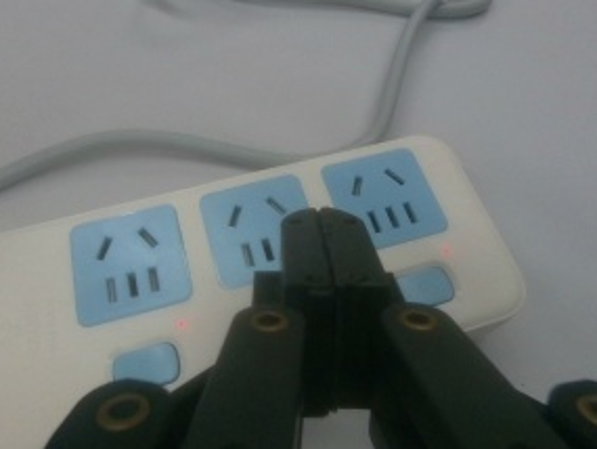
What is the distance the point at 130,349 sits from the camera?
12.6 cm

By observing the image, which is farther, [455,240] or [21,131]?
[21,131]

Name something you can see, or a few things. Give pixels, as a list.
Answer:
- power strip (244, 280)

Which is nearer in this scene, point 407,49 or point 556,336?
point 556,336

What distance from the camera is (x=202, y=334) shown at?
5.09 inches

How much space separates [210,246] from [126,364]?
4.1 centimetres

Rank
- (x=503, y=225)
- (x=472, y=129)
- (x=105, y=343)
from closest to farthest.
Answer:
(x=105, y=343)
(x=503, y=225)
(x=472, y=129)

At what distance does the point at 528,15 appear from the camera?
0.786 ft

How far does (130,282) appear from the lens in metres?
0.134

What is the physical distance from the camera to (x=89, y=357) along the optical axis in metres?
0.124

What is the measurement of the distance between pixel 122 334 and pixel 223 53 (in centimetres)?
14.6

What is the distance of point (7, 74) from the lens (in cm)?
20.6

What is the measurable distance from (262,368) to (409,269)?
89 mm

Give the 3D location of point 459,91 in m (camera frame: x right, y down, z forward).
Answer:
(0.075, -0.062, 0.214)

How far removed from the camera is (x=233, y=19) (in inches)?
8.97

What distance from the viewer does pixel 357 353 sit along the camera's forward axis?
0.262ft

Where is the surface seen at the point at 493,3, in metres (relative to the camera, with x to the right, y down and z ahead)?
(0.103, -0.117, 0.243)

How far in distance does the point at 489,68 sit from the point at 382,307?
7.28 inches
